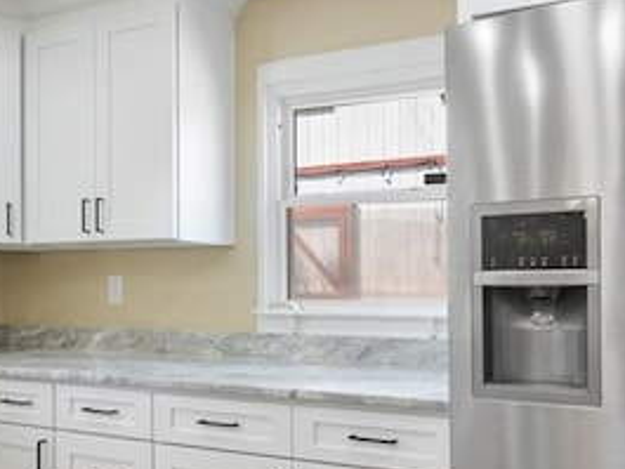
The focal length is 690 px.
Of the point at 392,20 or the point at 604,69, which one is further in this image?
the point at 392,20

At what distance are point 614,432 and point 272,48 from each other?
7.42ft

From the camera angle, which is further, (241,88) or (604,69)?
(241,88)

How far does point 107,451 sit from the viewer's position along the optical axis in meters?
2.47

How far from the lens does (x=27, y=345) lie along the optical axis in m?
3.68

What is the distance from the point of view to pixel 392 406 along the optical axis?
1817 mm

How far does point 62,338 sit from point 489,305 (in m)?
2.63

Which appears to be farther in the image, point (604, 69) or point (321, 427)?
point (321, 427)

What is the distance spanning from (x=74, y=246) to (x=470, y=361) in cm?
230

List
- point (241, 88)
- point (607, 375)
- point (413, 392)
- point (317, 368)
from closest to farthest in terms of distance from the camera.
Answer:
point (607, 375) < point (413, 392) < point (317, 368) < point (241, 88)

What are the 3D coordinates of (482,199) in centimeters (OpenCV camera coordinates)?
(38, -8, 151)

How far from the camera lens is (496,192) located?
1.49 metres

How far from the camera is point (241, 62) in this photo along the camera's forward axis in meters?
3.16

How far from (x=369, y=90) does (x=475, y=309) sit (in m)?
1.50

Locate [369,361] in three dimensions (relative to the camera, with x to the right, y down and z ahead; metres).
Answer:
(0.22, 0.49, 2.61)

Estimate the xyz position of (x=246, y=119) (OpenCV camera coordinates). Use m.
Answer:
(-0.25, -0.47, 3.11)

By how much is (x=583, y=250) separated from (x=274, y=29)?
80.3 inches

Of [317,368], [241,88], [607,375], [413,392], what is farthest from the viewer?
[241,88]

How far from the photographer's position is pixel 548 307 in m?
1.47

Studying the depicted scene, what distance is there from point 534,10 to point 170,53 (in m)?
1.75

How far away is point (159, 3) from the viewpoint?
116 inches

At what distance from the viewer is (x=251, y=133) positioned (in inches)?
122

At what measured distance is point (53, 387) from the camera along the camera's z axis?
266cm
